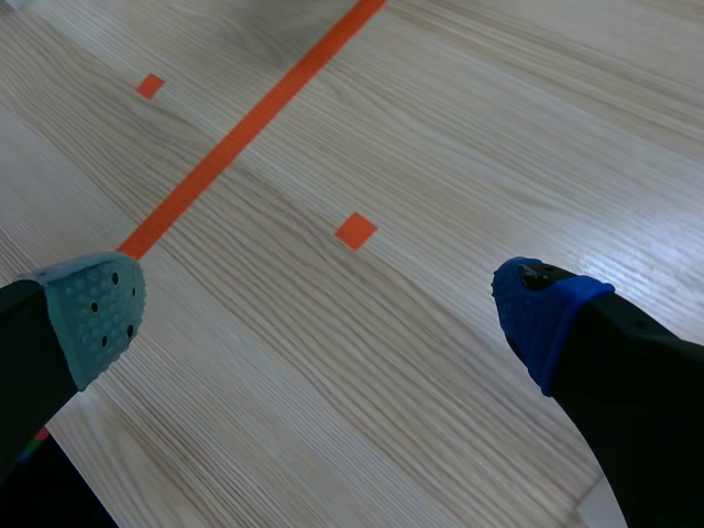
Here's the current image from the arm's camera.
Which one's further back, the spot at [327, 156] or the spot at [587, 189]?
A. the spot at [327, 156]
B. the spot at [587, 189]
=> A.
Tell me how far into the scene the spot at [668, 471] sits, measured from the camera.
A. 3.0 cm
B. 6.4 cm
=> B.
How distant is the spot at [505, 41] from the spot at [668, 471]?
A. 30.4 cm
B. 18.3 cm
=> A.
